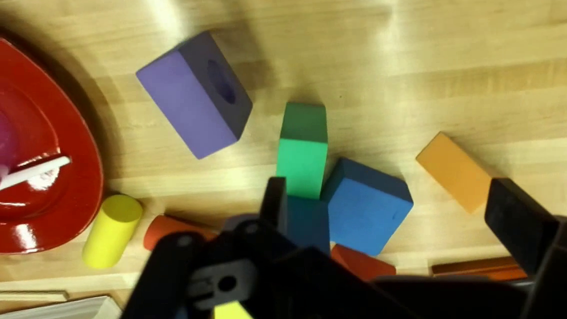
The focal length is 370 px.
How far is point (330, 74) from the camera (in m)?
0.32
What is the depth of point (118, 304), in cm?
46.6
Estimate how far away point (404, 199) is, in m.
0.34
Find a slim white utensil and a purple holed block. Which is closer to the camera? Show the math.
Slim white utensil: pixel (37, 172), depth ≈ 35.2 cm
Purple holed block: pixel (195, 96), depth ≈ 25.3 cm
Compare the depths: 25.3 < 35.2
Closer to the camera: purple holed block
